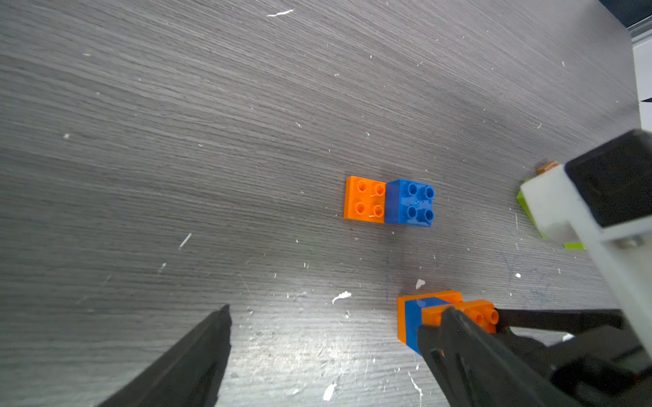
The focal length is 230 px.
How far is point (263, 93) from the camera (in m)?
0.171
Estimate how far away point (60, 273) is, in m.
0.119
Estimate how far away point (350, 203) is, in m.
0.177
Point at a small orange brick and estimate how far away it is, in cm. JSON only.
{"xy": [365, 191], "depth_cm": 18.3}
